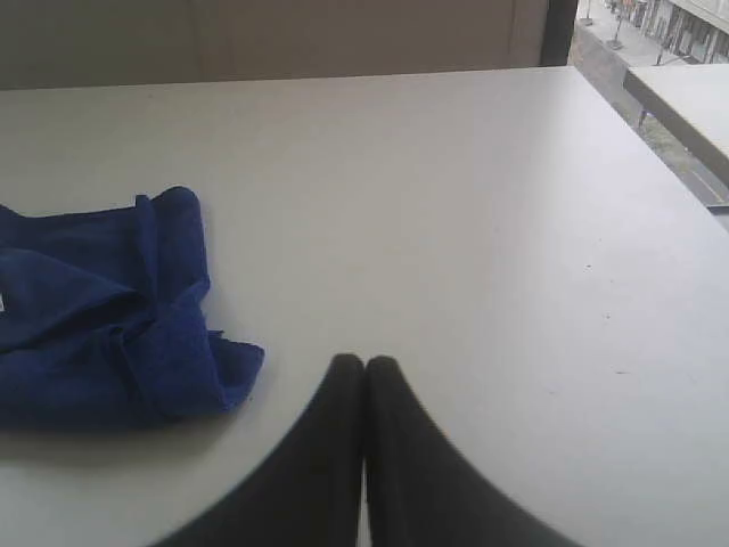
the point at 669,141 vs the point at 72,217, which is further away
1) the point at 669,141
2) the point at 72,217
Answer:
1) the point at 669,141
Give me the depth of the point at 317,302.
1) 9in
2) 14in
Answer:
2) 14in
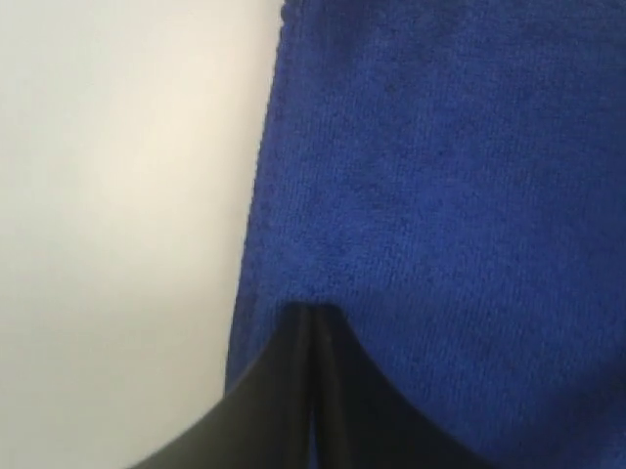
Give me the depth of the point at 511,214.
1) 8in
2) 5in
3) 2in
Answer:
2) 5in
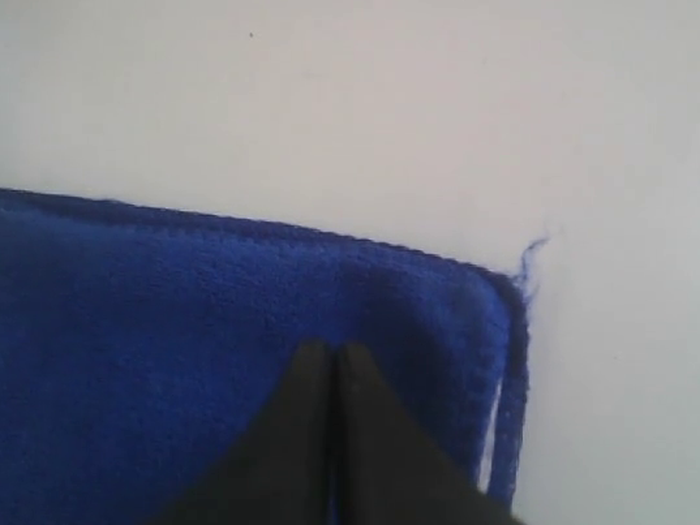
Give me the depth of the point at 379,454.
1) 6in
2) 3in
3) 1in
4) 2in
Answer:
2) 3in
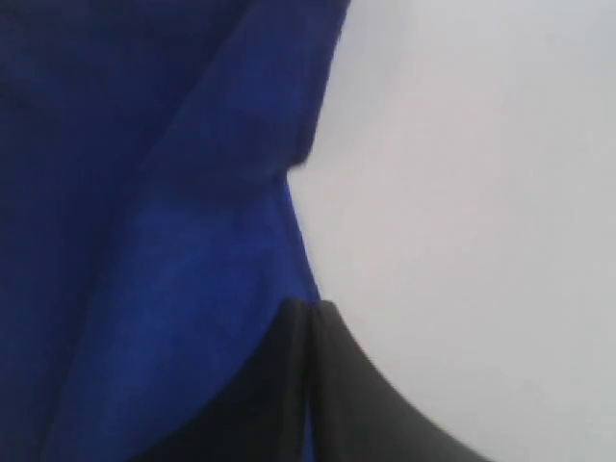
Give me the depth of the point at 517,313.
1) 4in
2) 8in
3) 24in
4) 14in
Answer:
2) 8in
